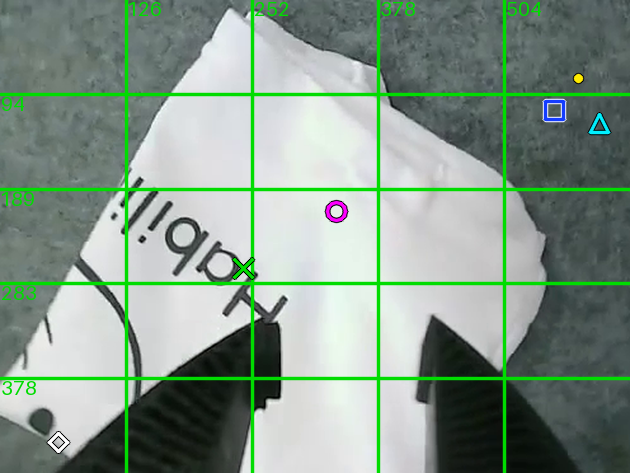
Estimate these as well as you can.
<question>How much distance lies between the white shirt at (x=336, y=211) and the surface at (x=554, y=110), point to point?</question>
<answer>3.4 in</answer>
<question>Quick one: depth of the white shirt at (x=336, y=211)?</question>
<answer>8.1 in</answer>
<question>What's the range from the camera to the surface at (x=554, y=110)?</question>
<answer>8.3 in</answer>
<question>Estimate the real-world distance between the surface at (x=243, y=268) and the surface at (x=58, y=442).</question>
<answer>3.8 in</answer>
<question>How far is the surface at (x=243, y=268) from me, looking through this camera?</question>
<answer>8.3 in</answer>
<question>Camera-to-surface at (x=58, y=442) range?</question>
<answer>8.6 in</answer>
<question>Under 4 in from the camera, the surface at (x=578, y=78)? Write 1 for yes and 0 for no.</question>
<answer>0</answer>
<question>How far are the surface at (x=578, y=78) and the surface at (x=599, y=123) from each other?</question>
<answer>0.7 in</answer>
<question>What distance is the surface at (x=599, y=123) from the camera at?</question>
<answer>8.2 in</answer>
